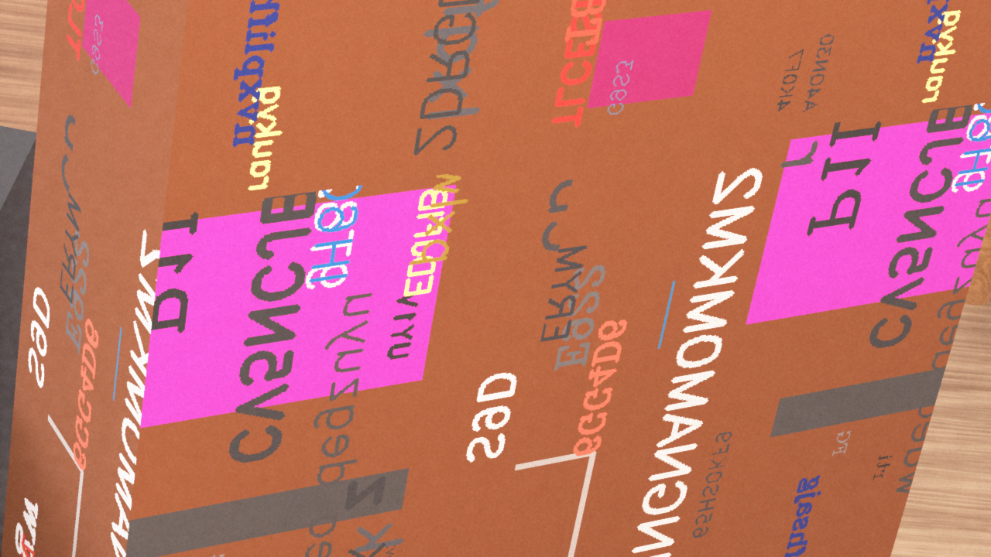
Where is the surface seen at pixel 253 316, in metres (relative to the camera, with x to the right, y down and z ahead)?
(-0.042, 0.006, 0.487)

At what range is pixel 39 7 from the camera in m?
0.930

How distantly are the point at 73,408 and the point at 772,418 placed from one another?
5.61 inches

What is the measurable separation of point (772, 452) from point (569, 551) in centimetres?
4.8

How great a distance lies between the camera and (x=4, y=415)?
64.7 centimetres

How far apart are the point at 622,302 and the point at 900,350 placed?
7.6 centimetres

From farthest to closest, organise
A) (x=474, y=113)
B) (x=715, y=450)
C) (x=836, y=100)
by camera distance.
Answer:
(x=715, y=450), (x=836, y=100), (x=474, y=113)

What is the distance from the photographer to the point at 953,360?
2.013 m

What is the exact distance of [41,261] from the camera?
52.1 cm

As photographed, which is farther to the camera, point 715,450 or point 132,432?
point 715,450

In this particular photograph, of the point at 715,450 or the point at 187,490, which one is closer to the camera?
the point at 187,490

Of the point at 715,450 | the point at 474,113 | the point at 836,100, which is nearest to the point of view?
the point at 474,113

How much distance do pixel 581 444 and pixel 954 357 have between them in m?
1.505

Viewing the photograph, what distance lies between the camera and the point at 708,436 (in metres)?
0.561

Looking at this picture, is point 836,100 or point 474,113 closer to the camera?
point 474,113

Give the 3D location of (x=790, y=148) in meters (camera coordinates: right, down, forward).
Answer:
(0.055, -0.024, 0.528)

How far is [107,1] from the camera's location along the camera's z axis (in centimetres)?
47.5

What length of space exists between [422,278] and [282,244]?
0.102 ft

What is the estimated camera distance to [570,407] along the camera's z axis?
53.8cm

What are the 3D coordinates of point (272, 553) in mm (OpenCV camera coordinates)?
(-41, 51, 521)

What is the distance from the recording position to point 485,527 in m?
0.544

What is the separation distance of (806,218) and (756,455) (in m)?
0.057

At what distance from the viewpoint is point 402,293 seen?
1.644 feet
